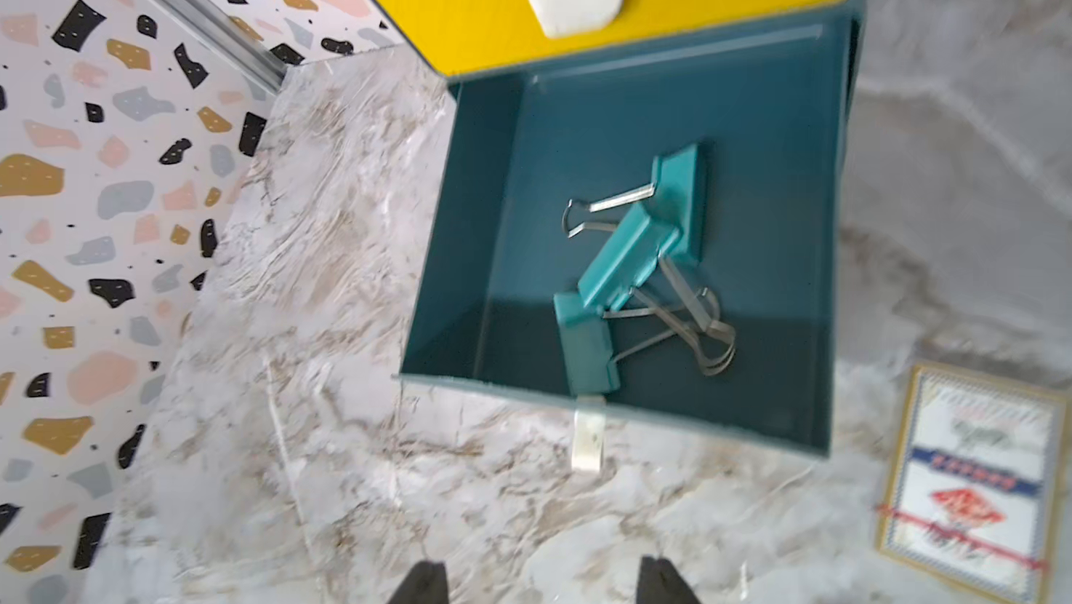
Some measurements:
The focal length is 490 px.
Query: The teal drawer at (763, 213) to the printed card packet at (974, 485), how far, in inches?
Result: 5.7 inches
Query: What's the biggest dimension of the printed card packet, in inches?
Result: 3.5 inches
Query: What is the depth value of the teal drawer, in inches?
Result: 9.4 inches
